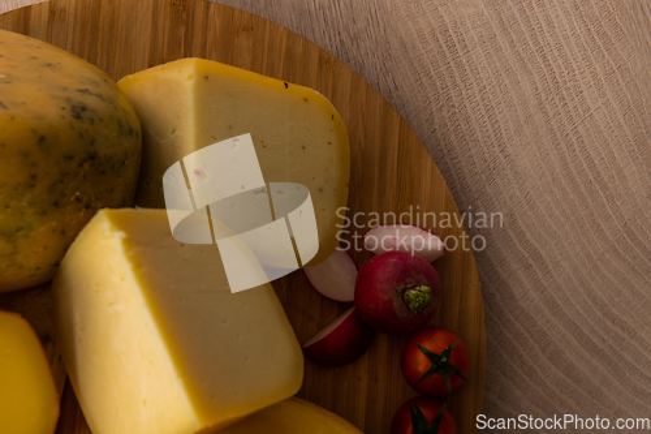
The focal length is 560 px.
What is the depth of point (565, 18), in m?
0.269
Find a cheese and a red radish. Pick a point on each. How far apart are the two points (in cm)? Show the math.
Cheese: at (167, 331), depth ≈ 18.5 cm
Red radish: at (397, 292), depth ≈ 21.7 cm
Gap across the image ≈ 8.1 cm
Depth gap = 21.7 - 18.5 = 3.2 cm
Total distance = √(gap across the image² + depth gap²) = √(8.1² + 3.2²) = 8.7 cm
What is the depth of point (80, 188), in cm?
19.1
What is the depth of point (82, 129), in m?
0.187
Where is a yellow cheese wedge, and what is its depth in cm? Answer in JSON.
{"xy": [238, 111], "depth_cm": 21.8}
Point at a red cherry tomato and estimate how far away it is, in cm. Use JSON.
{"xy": [435, 361], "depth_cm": 21.4}
